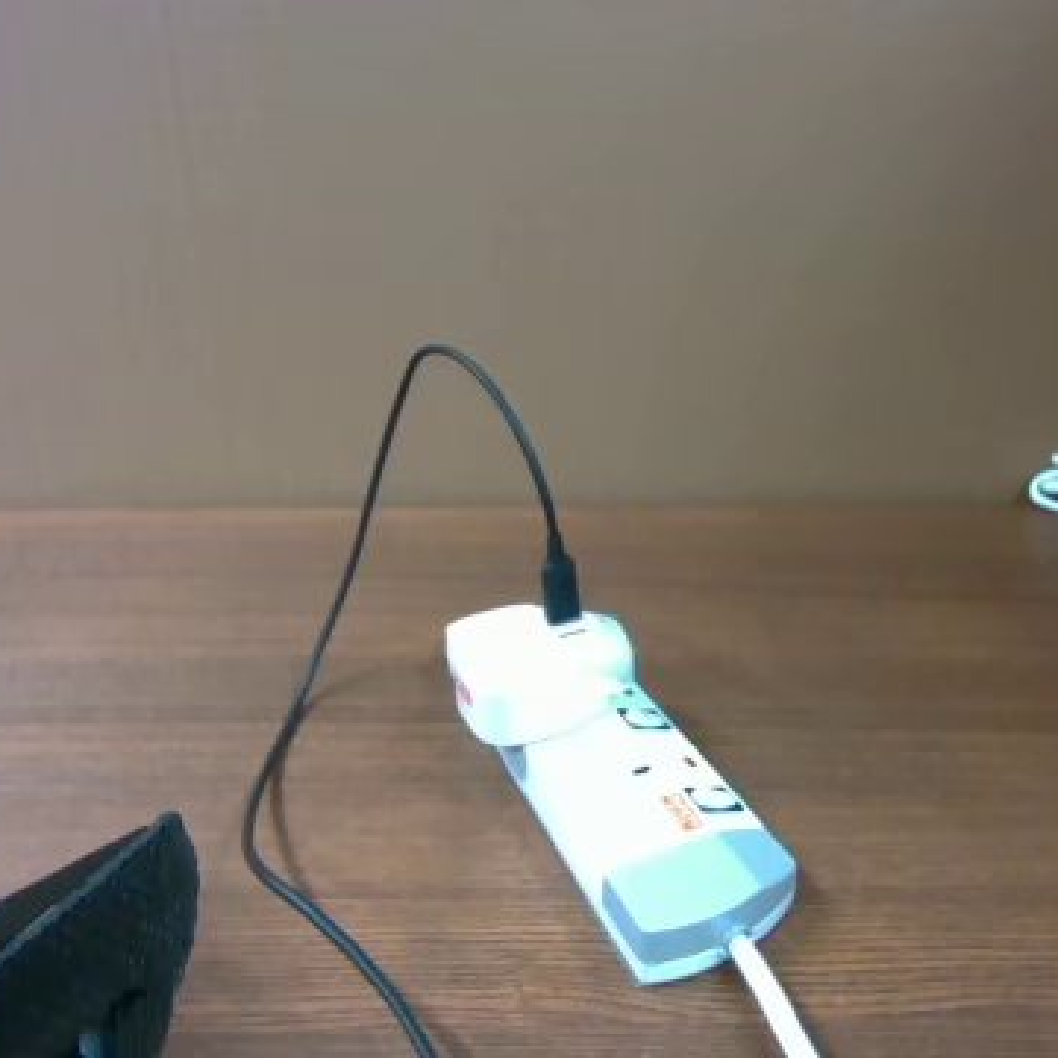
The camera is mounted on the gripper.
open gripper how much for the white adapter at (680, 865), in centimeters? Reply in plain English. 6.3 cm, roughly.
